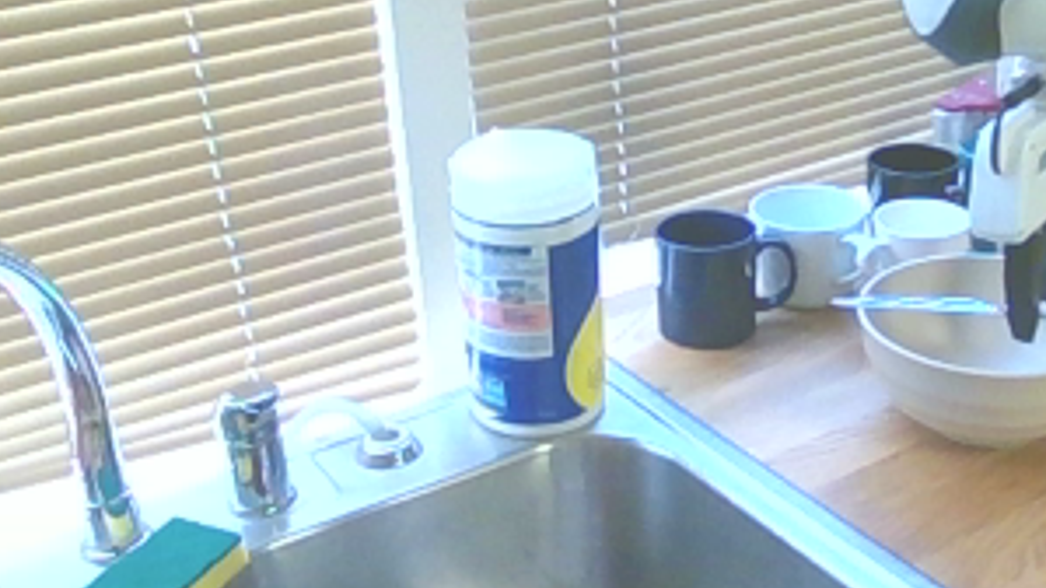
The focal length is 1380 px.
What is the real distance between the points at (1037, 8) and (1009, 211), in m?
0.152
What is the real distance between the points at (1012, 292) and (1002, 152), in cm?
12.9
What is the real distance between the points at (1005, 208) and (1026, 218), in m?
0.020
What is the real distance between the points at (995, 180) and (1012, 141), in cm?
2.7
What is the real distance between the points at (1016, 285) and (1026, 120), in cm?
13.1
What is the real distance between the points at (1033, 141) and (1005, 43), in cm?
10.5
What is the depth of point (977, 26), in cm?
77.5
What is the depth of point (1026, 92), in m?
0.887
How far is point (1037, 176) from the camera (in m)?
0.891
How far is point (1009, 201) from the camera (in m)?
0.876
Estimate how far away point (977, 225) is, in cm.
89.4
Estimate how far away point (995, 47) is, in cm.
79.4
